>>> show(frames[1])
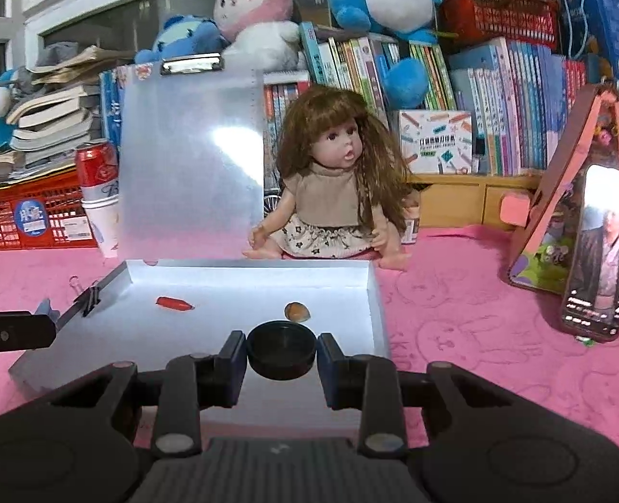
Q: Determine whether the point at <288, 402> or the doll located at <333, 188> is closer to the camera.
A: The point at <288, 402>
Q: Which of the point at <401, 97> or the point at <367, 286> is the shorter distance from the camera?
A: The point at <367, 286>
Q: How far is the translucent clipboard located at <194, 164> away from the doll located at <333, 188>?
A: 20.7 cm
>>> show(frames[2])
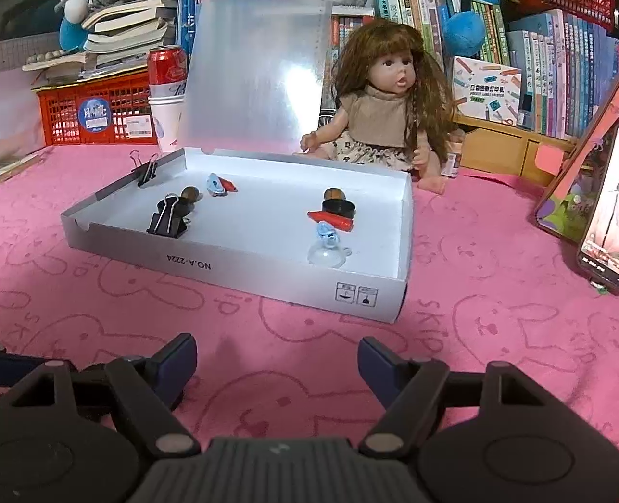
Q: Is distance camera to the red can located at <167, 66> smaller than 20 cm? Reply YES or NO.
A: NO
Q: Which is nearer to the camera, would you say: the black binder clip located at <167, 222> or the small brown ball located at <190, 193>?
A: The black binder clip
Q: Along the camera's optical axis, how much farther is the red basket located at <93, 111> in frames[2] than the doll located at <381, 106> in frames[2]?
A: 14.9 cm
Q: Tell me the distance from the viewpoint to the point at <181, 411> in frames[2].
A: 16.7 cm
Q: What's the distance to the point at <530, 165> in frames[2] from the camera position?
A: 50.0 cm
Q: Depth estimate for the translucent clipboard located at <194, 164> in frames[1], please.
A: 49.7 cm
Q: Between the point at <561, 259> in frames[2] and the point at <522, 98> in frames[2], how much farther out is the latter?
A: 14.9 cm
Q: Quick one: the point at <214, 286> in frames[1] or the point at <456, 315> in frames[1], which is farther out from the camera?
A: The point at <214, 286> in frames[1]
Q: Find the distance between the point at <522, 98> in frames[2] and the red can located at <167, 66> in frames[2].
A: 57.6 cm
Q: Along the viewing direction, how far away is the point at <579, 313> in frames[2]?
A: 24.8 cm
